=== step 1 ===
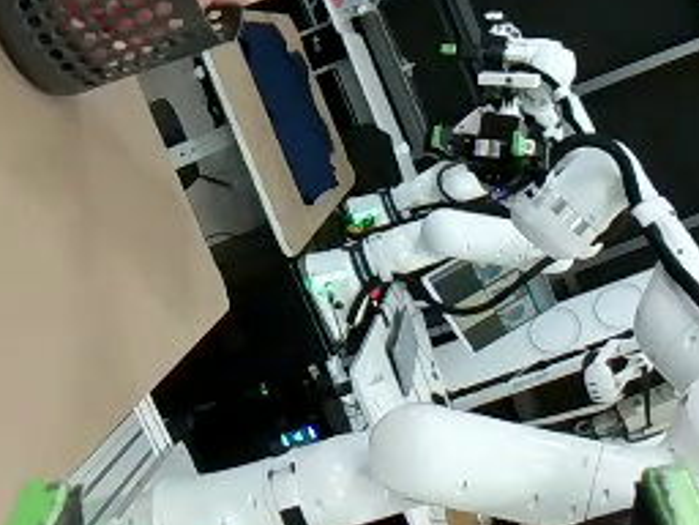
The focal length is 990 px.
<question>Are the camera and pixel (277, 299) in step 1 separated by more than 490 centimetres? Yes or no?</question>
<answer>no</answer>
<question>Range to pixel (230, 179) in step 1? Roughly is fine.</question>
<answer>236 centimetres</answer>
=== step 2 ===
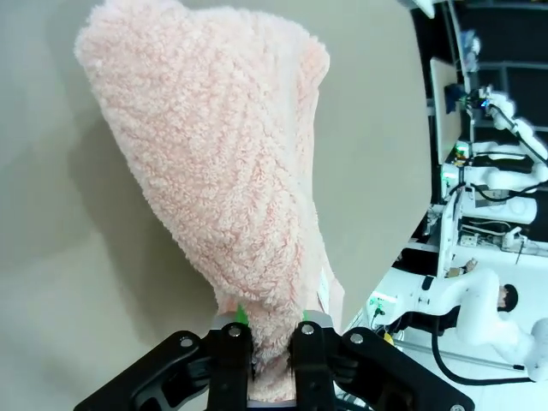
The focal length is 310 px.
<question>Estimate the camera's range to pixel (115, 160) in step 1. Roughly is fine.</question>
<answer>110 centimetres</answer>
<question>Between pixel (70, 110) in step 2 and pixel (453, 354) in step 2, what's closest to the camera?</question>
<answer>pixel (70, 110) in step 2</answer>
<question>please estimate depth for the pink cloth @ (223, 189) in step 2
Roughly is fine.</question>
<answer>10 centimetres</answer>
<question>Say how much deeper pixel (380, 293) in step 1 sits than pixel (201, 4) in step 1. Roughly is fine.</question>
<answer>149 centimetres</answer>
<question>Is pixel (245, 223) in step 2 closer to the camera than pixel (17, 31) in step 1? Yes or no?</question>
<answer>yes</answer>
